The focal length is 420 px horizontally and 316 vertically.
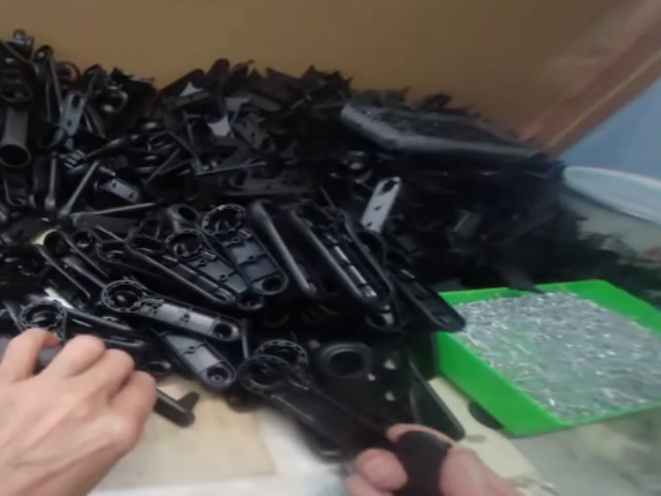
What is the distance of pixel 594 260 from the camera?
2.124 ft

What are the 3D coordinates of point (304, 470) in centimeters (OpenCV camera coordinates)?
(-0.5, 17.5, 25.9)

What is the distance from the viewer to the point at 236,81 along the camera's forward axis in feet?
1.964

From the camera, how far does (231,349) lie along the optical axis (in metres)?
0.284

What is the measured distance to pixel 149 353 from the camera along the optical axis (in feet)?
0.840

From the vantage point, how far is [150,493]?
19.1 cm

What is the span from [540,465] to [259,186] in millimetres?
340

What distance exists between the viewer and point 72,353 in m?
0.157

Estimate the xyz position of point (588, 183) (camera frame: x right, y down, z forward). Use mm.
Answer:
(248, -80, 713)

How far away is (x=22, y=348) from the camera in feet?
0.494

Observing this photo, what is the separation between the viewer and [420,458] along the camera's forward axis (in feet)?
0.734

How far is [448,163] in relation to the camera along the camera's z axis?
1.974 feet

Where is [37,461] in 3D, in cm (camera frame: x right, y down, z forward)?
(-9.1, 9.9, 11.2)

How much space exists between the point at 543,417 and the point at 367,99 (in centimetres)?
47.9
